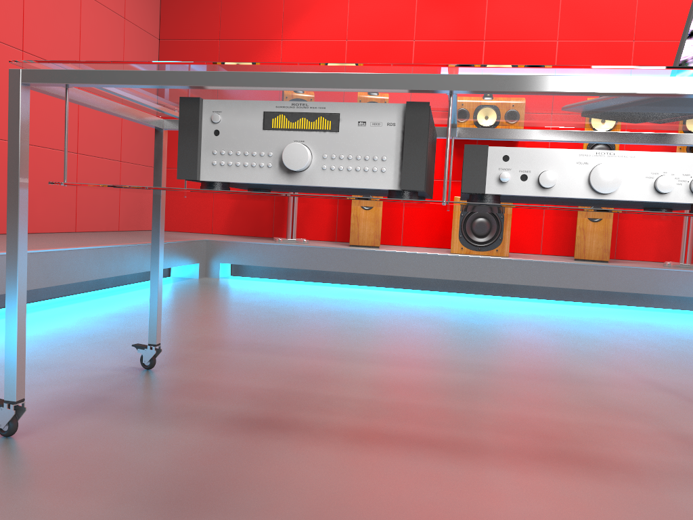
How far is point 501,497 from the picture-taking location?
991mm

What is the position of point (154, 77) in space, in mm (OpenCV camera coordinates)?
(-324, -308, 1013)

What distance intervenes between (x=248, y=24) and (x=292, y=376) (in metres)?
3.66

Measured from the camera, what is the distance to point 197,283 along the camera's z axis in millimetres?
3595

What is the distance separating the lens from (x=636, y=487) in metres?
1.06

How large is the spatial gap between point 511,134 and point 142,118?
0.89m

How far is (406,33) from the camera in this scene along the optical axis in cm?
437

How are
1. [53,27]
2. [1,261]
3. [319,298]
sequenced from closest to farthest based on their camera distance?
[1,261] → [319,298] → [53,27]

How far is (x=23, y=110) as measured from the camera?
107 cm

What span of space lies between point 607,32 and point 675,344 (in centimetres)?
258

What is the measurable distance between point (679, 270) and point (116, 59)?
3846 millimetres

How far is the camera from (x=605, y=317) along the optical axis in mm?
3121

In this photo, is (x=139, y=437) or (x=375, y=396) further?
(x=375, y=396)

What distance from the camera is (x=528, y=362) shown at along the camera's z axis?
1983 millimetres

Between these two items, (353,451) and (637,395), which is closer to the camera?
(353,451)

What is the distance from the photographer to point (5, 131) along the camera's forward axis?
3.20 m

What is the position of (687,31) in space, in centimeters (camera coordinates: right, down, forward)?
(76, -51, 134)

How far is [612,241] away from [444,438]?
3.43 meters

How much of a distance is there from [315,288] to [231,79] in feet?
8.96

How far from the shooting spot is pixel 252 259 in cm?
386

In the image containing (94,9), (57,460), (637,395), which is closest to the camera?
(57,460)

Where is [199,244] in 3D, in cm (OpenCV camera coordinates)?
(-93, -10, 381)

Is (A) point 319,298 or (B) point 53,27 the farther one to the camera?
(B) point 53,27
